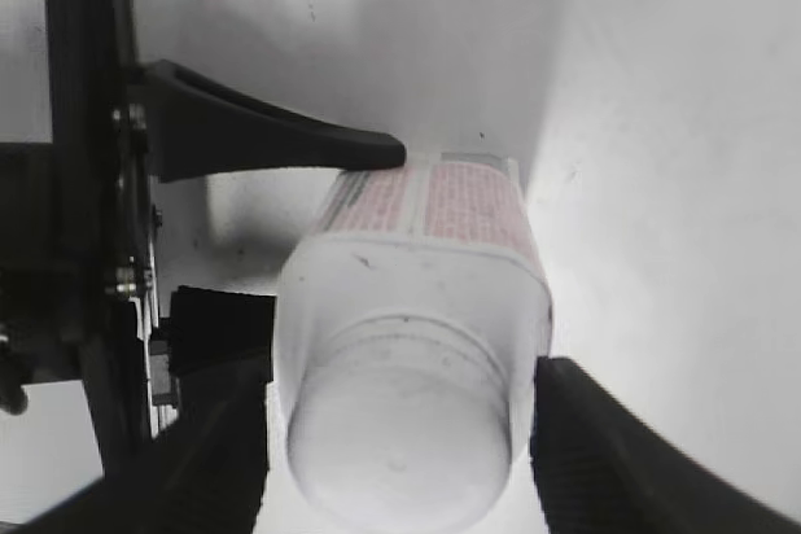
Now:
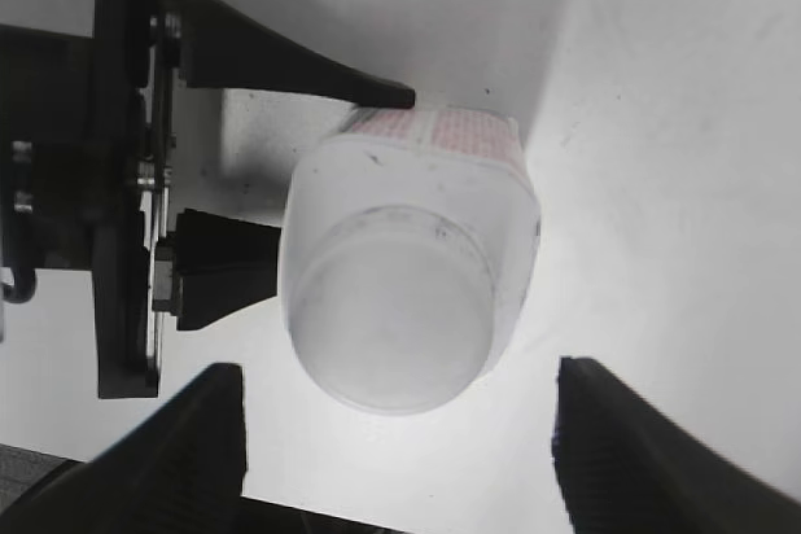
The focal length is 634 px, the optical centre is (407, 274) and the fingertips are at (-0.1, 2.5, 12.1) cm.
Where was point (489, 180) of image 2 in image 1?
[490, 272]
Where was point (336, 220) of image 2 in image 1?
[328, 337]
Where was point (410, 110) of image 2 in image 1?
[401, 173]
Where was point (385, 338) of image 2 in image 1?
[392, 470]
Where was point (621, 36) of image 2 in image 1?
[619, 61]
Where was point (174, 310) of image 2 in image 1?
[175, 405]
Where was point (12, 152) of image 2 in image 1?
out of view
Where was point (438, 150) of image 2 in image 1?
[433, 242]
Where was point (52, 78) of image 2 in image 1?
[14, 196]
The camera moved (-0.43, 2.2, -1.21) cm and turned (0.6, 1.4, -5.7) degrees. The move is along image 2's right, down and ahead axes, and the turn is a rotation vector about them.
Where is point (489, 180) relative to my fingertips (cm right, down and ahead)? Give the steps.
In image 1: (490, 272)
Lens distortion: small
Corrected for the turn = (490, 272) rotated by (-0.6, -1.4, 5.7) degrees = (474, 286)
Disparity in y = 286 − 180 = 106 px
Pixels from centre = 286 − 274 = 12 px
Depth = (focal length × move down − pixels from centre × move ahead) / disparity = (634 × 2.2 − 12 × (-1.21)) / 106 = (1394.8 − (-14.52)) / 106 = 1409.32 / 106 = 13.3 cm
Right of the camera = (x − centre x) × depth / focal length = (489 − 407) × 13.3 / 634 = 1.7 cm
Down from the camera = (y − centre y) × depth / focal length = (180 − 274) × 13.3 / 634 = -2.0 cm
From the fingertips = (right, down, depth) − fingertips = (1.7, -2.0, 13.3) − (-0.1, 2.5, 12.1) = (1.8, -4.5, 1.2) cm
Between the fingers? no
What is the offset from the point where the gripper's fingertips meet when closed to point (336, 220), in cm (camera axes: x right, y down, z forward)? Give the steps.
In image 1: (328, 337)
Lens distortion: small
Corrected for the turn = (328, 337) rotated by (-0.6, -1.4, 5.7) degrees = (306, 335)
Disparity in y = 335 − 220 = 115 px
Pixels from centre = 335 − 274 = 61 px
Depth = (focal length × move down − pixels from centre × move ahead) / disparity = (634 × 2.2 − 61 × (-1.21)) / 115 = (1394.8 − (-73.81)) / 115 = 1468.61 / 115 = 12.8 cm
Right of the camera = (x − centre x) × depth / focal length = (336 − 407) × 12.8 / 634 = -1.4 cm
Down from the camera = (y − centre y) × depth / focal length = (220 − 274) × 12.8 / 634 = -1.1 cm
From the fingertips = (right, down, depth) − fingertips = (-1.4, -1.1, 12.8) − (-0.1, 2.5, 12.1) = (-1.3, -3.6, 0.7) cm
Between the fingers? no
